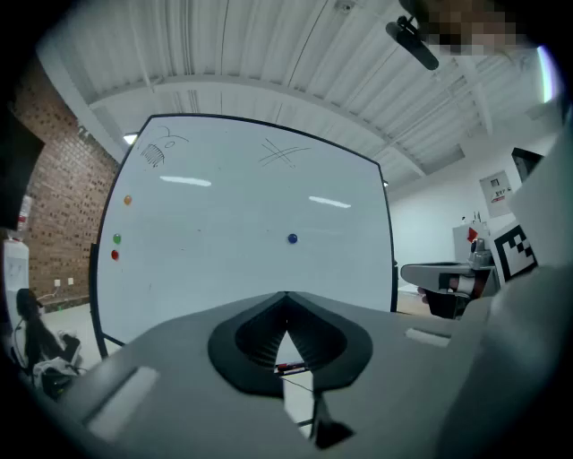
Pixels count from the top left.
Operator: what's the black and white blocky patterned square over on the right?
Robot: It looks like a printed fiducial marker, the kind used for camera tracking.
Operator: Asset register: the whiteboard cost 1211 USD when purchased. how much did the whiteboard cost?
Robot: The whiteboard cost 1211 USD.
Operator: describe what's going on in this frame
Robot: A wide fisheye view looks past a grey gripper toward a big framed whiteboard with a few coloured magnets and some black marker doodles. The room has a white corrugated ceiling, a brick wall on the left and a white wall on the right. Someone with dark hair appears to be sitting at the lower left.
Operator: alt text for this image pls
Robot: Fisheye view from a gripper camera facing a mostly blank whiteboard in a room with a brick wall.
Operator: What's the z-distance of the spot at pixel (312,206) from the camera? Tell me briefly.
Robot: That's 46.1 centimeters.
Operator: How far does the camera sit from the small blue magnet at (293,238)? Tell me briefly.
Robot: Approximately 41.2 centimeters.
